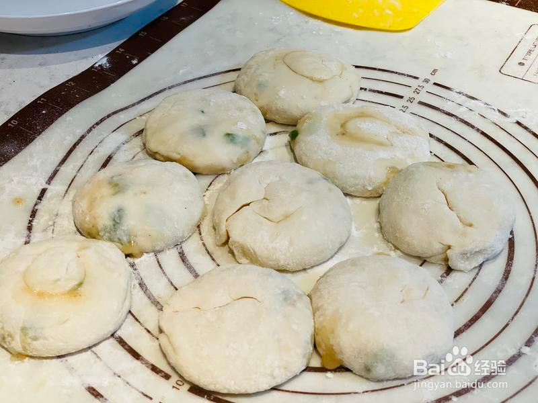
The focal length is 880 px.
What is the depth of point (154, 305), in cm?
49.9
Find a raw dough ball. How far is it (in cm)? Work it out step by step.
Location: (238, 329)
Edge pixels: (160, 334), (312, 325)
Size in pixels = √((312 − 160)² + (334 − 325)²) = 152 px
Physical size ≈ 7.9 cm
Depth = focal length × physical size / size in pixels = 880 × 7.9 / 152 = 45.7 cm
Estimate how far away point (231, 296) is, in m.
0.47
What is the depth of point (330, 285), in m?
0.48
